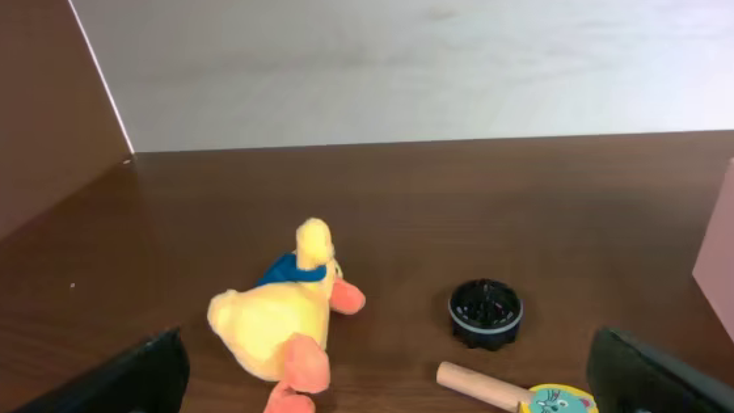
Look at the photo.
1. Counting sideways only, which of the wooden handle or the yellow plush duck sits farther from the left side of the frame?
the wooden handle
2. Should someone push the yellow plush duck leftward, as the camera sees it, to bring it within the gripper's reach?
no
3. If the camera wanted to lean toward the wooden handle, which way would it lean, left or right?
right
4. Reading the camera's view from left to right, is the gripper reached before the wooden-handled cat rattle?
yes
5. Going from the top of the image toward the bottom, which do you get to later: the wooden handle or the yellow plush duck?
the wooden handle
6. Which border of the image, left or right, is farther from the wooden-handled cat rattle?
left
